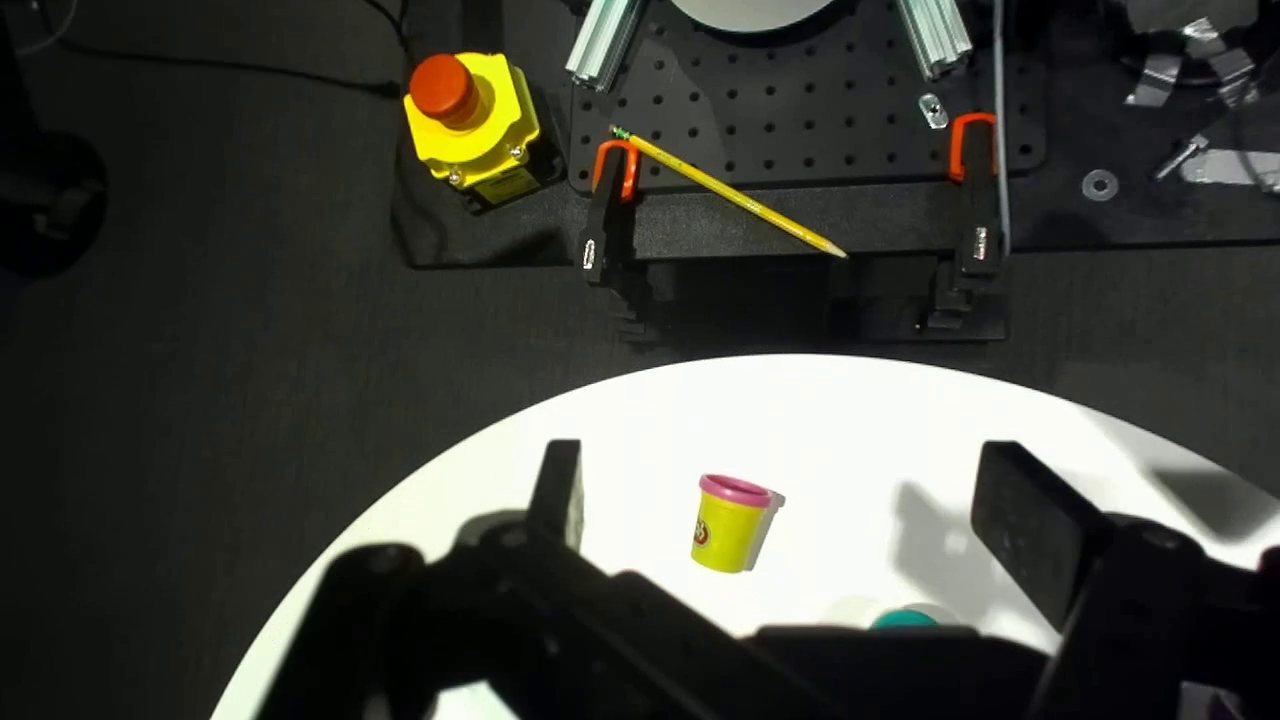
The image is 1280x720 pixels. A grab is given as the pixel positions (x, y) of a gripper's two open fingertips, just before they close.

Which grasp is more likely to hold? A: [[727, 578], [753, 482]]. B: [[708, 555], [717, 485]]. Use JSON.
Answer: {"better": "A", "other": "too_narrow"}

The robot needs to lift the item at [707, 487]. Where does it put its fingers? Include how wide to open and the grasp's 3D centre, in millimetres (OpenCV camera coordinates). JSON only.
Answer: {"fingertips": [[674, 498], [788, 539]], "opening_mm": 82, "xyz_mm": [60, 105, 503]}

